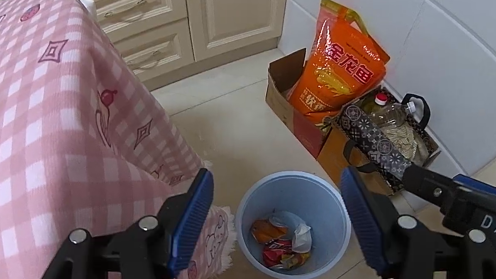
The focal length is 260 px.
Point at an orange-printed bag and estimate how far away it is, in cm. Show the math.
Pixel: (346, 62)
Edge pixels: (309, 57), (380, 81)
Size in pixels = sqrt((380 - 309)^2 + (81 - 57)^2) = 75 px
Actual size: about 23.4 cm
Distance = focal length * actual size / size in pixels = 260 * 23.4 / 75 = 81.1 cm
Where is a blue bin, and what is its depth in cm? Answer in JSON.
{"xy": [306, 196], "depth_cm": 62.2}
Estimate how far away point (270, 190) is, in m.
0.593
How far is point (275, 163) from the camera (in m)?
0.870
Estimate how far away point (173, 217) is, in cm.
7.9
